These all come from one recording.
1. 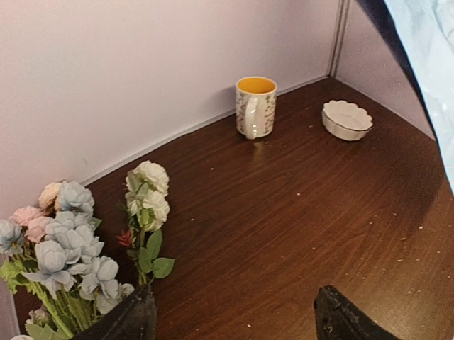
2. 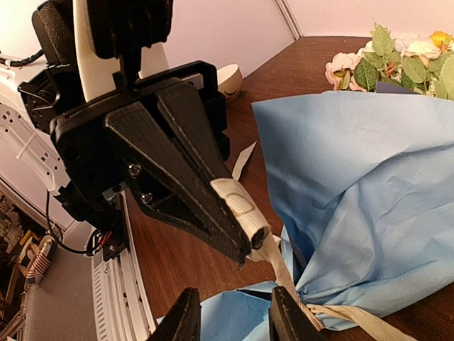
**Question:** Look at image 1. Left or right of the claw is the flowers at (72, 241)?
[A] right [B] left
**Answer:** [B]

